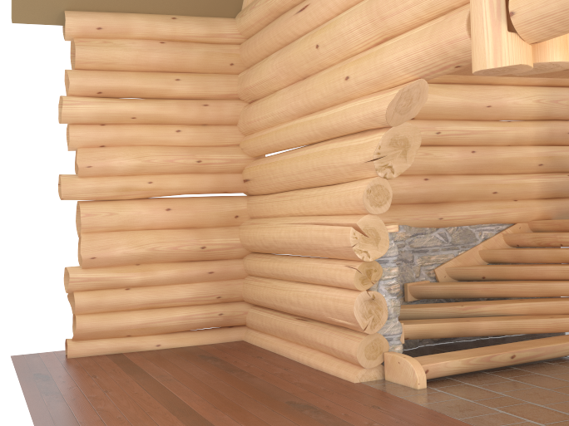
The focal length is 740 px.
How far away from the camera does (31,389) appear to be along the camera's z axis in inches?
291

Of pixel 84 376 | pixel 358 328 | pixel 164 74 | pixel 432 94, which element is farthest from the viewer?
pixel 164 74

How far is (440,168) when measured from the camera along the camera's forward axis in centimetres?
906

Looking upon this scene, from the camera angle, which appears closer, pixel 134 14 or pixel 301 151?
pixel 301 151

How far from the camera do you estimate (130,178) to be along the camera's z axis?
31.0 ft

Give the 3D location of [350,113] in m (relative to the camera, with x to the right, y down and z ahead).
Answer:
(0.64, -0.96, 7.16)

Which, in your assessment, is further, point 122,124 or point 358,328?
point 122,124

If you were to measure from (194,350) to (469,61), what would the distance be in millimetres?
5329

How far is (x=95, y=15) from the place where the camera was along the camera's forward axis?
30.3ft

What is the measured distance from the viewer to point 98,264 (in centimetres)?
922

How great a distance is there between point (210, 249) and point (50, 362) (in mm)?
2471

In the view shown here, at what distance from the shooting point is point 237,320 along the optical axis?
9953 millimetres

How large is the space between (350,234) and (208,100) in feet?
11.8

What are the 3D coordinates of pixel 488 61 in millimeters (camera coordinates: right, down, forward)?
(1405, -1045, 5164)

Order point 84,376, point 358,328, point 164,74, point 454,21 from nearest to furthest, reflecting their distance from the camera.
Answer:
point 454,21 → point 358,328 → point 84,376 → point 164,74

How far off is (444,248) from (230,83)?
354cm

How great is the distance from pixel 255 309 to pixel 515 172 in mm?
3805

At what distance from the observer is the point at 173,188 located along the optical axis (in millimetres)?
9689

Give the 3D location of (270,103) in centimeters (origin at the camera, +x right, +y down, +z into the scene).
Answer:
(-17, -133, 893)

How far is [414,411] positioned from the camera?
6103 millimetres

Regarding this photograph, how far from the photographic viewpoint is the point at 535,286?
8.59 m

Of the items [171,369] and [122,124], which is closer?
[171,369]

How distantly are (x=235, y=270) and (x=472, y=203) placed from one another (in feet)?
10.5
